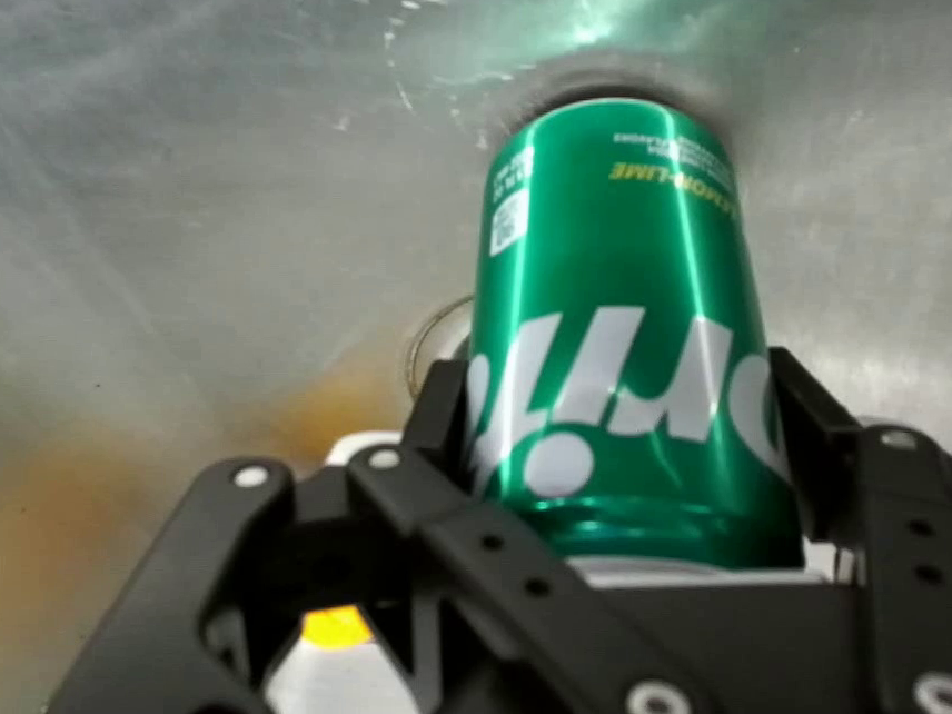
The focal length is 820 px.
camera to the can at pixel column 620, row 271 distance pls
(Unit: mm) Roughly 130 millimeters.
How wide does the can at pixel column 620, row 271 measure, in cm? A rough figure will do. Roughly 5 centimeters.
